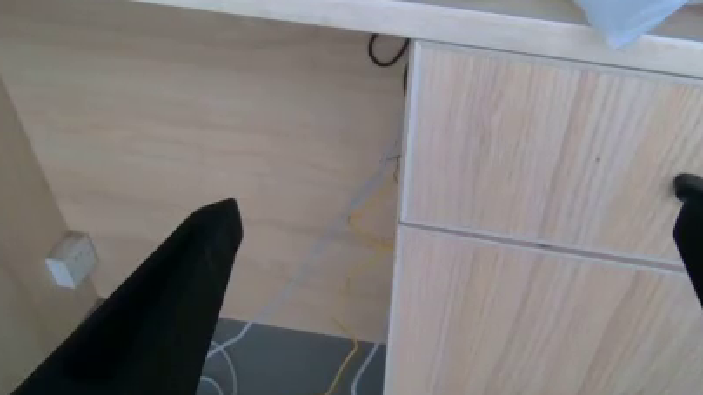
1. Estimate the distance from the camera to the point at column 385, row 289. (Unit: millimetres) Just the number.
1150
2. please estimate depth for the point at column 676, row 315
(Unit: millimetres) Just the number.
367
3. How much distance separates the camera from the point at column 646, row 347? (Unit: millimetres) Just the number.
394
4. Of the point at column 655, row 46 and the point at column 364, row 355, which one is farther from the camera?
point at column 364, row 355
